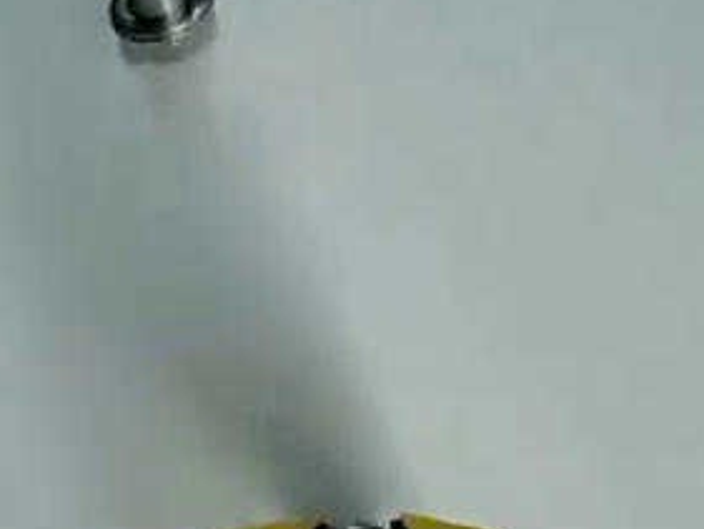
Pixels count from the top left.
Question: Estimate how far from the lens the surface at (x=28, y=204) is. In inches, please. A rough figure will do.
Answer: about 6 in

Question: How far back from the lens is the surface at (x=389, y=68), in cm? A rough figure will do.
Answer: about 17 cm

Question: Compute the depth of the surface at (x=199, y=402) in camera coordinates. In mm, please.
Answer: about 134 mm

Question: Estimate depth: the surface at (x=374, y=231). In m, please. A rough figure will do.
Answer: about 0.15 m

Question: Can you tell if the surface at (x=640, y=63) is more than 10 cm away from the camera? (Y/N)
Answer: Y

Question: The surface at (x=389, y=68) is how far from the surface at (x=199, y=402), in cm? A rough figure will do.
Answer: about 12 cm

